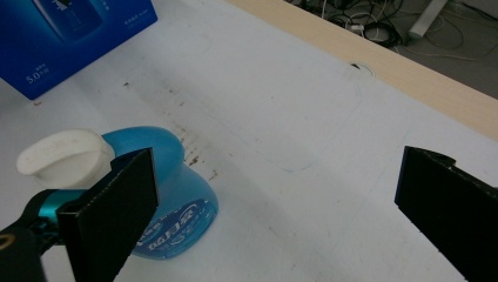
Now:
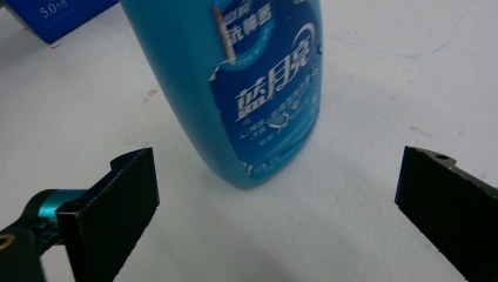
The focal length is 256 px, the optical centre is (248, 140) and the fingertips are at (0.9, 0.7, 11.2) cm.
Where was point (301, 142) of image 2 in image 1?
[200, 235]
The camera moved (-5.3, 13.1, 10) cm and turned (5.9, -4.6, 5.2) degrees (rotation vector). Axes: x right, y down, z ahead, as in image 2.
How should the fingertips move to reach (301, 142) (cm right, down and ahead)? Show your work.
Match in image 1: (200, 235)
Lens distortion: small
Without the rotation = (200, 235) rotated by (-5.9, 4.6, -5.2) degrees = (230, 268)
Parallax in y = 268 - 142 = 126 px
Pixels from centre = 268 - 140 = 128 px
Depth = (focal length * move down - pixels from centre * move ahead) / parallax = (256 * 13.1 - 128 * 10) / 126 = (3353.6 - 1280) / 126 = 2073.6 / 126 = 16.5 cm
Right of the camera = (x - centre x) * depth / focal length = (301 - 248) * 16.5 / 256 = 3.4 cm
Down from the camera = (y - centre y) * depth / focal length = (142 - 140) * 16.5 / 256 = 0.1 cm
From the fingertips = (right, down, depth) - fingertips = (3.4, 0.1, 16.5) - (0.9, 0.7, 11.2) = (2.5, -0.6, 5.3) cm
Would closing now pinch that exact spot? no
